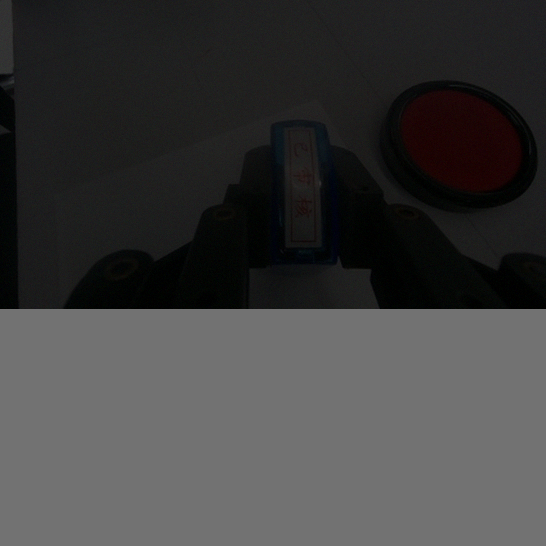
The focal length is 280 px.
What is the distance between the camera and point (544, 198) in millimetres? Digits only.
132
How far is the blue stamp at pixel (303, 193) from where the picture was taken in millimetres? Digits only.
87
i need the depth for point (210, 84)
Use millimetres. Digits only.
169
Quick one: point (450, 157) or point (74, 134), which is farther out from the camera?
point (74, 134)
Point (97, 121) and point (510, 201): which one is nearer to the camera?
point (510, 201)
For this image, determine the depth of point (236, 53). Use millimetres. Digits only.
178
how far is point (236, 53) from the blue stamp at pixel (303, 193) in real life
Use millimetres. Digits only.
124
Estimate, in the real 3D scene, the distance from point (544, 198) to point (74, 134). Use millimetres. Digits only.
245
